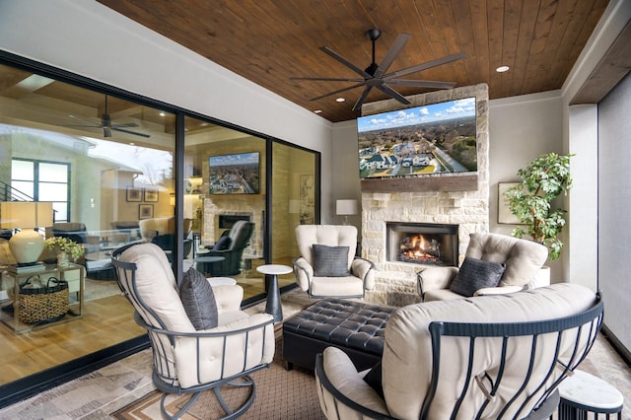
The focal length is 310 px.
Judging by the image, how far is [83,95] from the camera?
8.23ft

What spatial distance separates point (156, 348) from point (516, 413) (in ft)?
5.76

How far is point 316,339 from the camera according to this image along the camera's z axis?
2264 mm

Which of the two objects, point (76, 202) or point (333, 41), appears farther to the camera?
point (333, 41)

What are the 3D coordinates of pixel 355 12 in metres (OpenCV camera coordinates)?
(0.34, -1.66, 2.64)

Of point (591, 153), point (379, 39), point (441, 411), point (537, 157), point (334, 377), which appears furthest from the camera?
point (537, 157)

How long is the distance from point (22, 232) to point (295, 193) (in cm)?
355

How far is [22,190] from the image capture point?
2.20 m

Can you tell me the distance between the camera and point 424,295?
330 centimetres

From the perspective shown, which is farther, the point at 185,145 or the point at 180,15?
the point at 185,145

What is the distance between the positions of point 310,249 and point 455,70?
2873 mm

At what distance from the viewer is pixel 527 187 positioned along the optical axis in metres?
4.15

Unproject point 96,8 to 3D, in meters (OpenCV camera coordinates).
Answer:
(-1.74, -1.60, 2.49)

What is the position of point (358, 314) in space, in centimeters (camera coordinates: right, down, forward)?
(35, 85, 257)

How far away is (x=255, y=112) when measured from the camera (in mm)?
4230

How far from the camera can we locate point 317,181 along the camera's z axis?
5867 millimetres

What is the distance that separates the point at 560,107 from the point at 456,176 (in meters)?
1.76

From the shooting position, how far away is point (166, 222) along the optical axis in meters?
3.15

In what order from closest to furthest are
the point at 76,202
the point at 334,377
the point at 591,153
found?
the point at 334,377 < the point at 76,202 < the point at 591,153

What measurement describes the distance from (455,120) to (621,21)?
192 centimetres

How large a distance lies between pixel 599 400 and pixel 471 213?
10.5ft

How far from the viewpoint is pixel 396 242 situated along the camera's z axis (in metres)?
4.96

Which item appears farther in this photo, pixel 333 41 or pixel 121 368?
pixel 333 41
